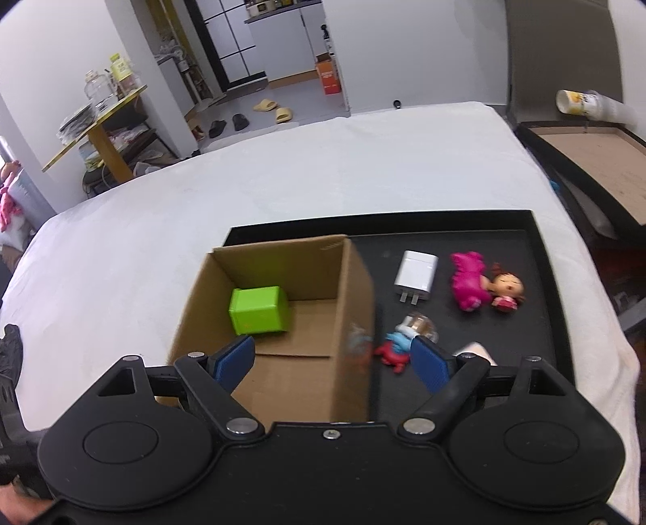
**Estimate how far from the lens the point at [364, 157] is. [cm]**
Around 53.3 centimetres.

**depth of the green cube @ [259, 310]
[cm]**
It's about 29.8 centimetres away.

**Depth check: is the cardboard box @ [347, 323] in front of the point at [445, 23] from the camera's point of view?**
yes

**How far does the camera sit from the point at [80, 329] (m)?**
0.440 metres.

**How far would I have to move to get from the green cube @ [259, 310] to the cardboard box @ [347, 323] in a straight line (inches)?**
The distance is about 4.4 inches.

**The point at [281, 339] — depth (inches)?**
I'd say 12.8 inches.

